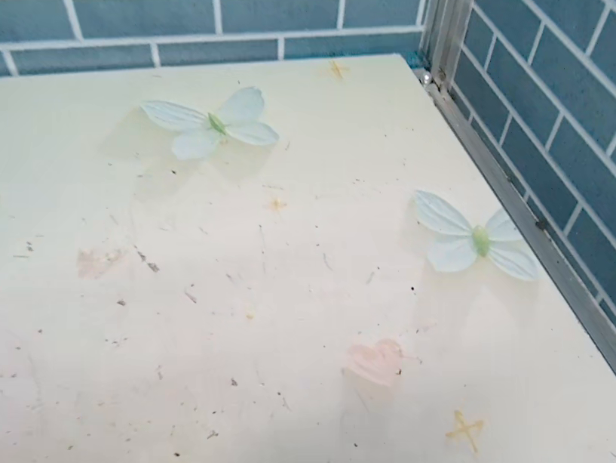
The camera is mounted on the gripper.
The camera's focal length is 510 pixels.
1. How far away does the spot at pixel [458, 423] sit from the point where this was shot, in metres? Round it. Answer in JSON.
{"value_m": 0.29}
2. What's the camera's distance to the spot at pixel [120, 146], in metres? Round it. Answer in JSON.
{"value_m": 0.44}
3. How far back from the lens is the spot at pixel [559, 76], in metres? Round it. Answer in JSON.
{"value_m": 0.45}
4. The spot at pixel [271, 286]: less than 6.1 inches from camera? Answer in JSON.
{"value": false}
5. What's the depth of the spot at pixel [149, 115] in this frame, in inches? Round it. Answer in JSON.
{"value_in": 19}
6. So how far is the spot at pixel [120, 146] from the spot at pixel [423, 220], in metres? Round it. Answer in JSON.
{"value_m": 0.25}
